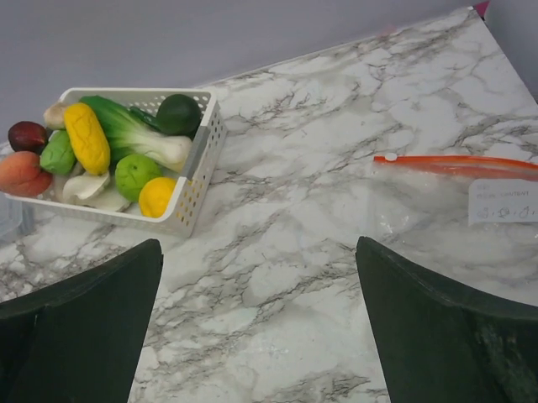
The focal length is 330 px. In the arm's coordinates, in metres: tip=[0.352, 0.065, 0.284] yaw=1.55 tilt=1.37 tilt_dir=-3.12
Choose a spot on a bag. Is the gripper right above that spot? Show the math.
Bag: pixel (458, 214)
Going straight down, the gripper lands at: (323, 326)
Gap right in the picture: about 0.175 m
Gap up in the picture: about 0.120 m
Picture right, in the arm's axes = (cos(yaw), sin(yaw)) = (cos(1.55), sin(1.55)) = (0.021, 1.000)
Picture up, in the arm's axes = (-sin(yaw), cos(yaw)) = (-1.000, 0.021)
Move = gap right * picture right + gap up * picture up = 0.175 * (0.021, 1.000) + 0.120 * (-1.000, 0.021) = (-0.116, 0.178) m
Goal = tip + move = (0.352, 0.065) + (-0.116, 0.178) = (0.236, 0.243) m
Length of the move = sqrt((-0.116)^2 + 0.178^2) = 0.212 m
Lined up (within 0.02 m)? 0.212 >= 0.02, so no
